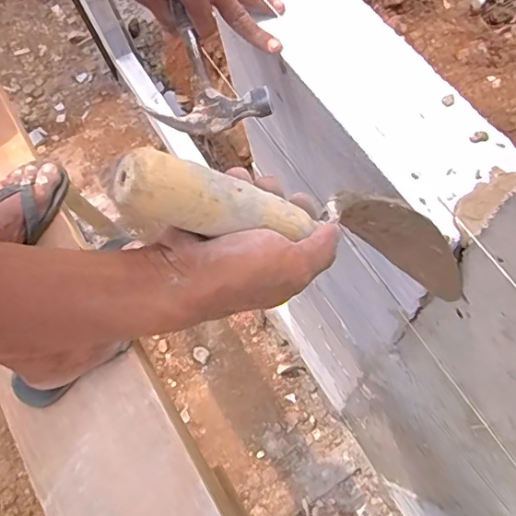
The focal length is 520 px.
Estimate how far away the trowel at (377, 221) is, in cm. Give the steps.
Edges: (106, 183), (456, 259)
Real size: about 23.7 cm
Size in the image = sqrt((456 - 106)^2 + (259 - 183)^2) = 358 px
Distance = focal length * real size / size in the image = 520 * 23.7 / 358 = 34.4 cm
